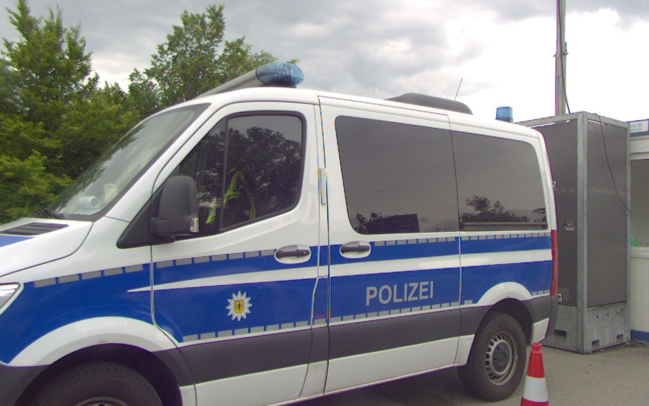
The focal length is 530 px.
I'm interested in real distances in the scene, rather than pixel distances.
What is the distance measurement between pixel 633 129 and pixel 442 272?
178 inches

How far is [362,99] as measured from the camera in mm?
3736

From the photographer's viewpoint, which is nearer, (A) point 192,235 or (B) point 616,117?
(A) point 192,235

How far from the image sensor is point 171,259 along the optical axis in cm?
275

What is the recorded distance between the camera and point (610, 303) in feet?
22.8

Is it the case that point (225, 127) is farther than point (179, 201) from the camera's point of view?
No

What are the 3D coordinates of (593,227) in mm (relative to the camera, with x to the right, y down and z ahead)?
(3215, 281, 6506)

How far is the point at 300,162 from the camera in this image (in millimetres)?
3326

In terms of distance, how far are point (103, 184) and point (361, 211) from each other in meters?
1.62

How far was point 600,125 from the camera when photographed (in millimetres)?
6685

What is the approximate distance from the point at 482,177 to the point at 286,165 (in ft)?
6.66

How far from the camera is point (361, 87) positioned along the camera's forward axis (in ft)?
11.7

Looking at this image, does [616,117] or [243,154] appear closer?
[243,154]

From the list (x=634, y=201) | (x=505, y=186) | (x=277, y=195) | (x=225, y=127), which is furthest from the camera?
(x=634, y=201)

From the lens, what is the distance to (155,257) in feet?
8.86

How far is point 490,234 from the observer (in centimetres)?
447

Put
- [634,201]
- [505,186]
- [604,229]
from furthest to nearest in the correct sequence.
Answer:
[634,201]
[604,229]
[505,186]

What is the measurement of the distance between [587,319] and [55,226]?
5.91 meters

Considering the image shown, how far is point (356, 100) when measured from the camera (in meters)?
3.70

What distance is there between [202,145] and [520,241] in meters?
2.91

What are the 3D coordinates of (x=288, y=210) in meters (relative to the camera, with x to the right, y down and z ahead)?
(-0.23, 0.05, 3.24)

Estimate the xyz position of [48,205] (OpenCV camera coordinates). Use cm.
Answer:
(-142, 1, 263)

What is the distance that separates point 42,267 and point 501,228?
3406mm
